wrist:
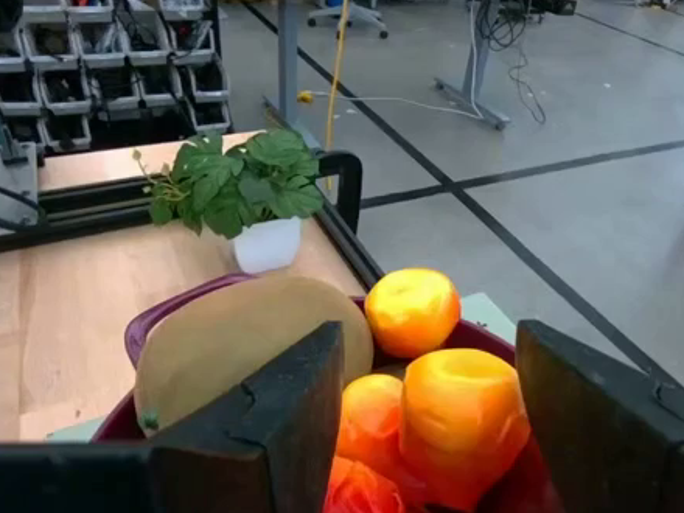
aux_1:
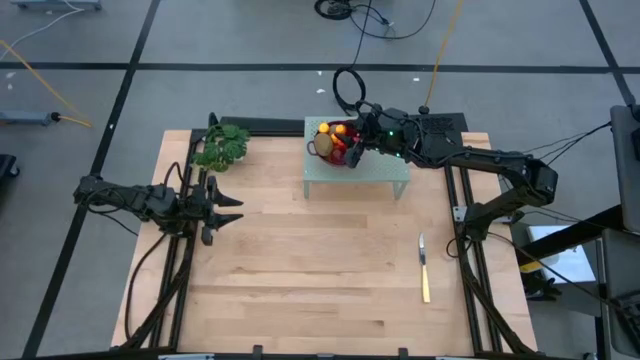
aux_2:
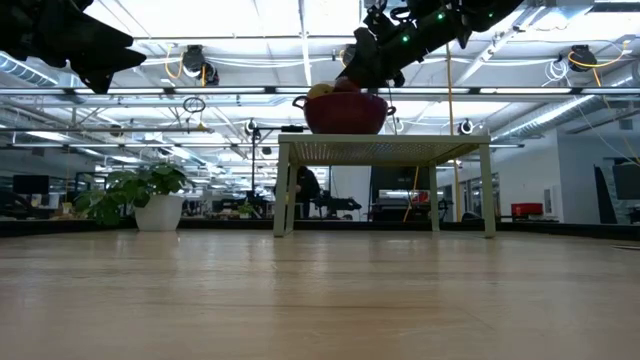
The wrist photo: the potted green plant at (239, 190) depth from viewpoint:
0.44 metres
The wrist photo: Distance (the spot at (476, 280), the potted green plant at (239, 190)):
1.49 metres
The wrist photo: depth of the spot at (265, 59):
3.24 metres
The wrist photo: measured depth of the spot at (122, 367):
0.43 metres
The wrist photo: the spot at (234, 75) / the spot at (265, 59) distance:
0.35 metres
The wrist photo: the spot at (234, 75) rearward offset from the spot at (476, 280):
1.19 metres
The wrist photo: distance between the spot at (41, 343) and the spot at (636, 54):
5.05 metres
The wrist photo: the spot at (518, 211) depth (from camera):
2.18 metres
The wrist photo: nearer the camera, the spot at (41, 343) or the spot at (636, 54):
The spot at (41, 343)
